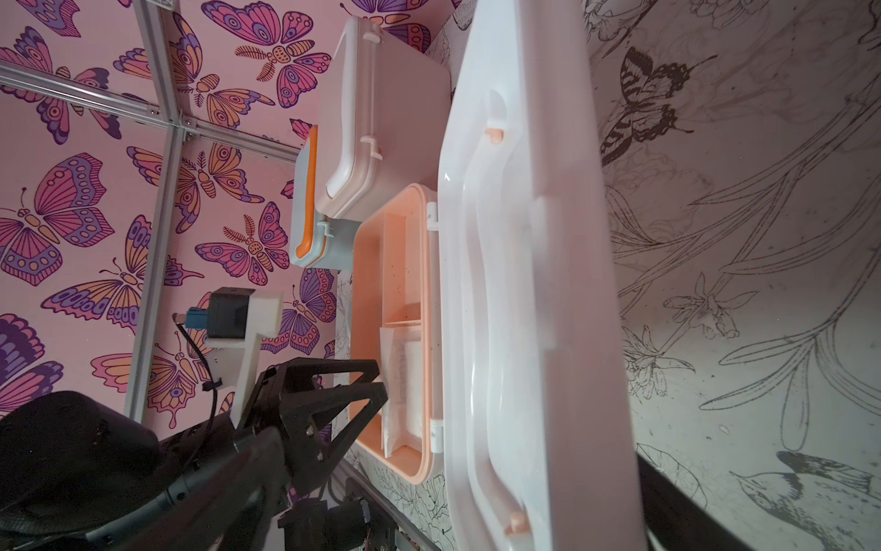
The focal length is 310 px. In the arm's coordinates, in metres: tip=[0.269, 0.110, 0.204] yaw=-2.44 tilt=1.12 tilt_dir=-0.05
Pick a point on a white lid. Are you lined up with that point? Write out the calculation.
White lid: pixel (549, 423)
Going straight down, the gripper lands at: (688, 391)
Offset right in the image ~ 0.047 m, ignoring height (the point only appears left of the landing spot because of the viewpoint)
Offset up in the image ~ 0.017 m, ignoring height (the point only appears below the landing spot because of the viewpoint)
Image right, in the arm's axes = (cos(yaw), sin(yaw)) = (cos(-2.44), sin(-2.44)) = (-0.764, -0.645)
Image up, in the arm's axes = (-sin(yaw), cos(yaw)) = (0.645, -0.764)
Move = offset right * image right + offset up * image up = 0.047 * (-0.764, -0.645) + 0.017 * (0.645, -0.764) = (-0.025, -0.043) m
New position = tip + move = (0.269, 0.110) + (-0.025, -0.043) = (0.244, 0.067) m
Length of the move = sqrt((-0.025)**2 + (-0.043)**2) = 0.050 m
Lined up (within 0.02 m)? 0.050 >= 0.02, so no
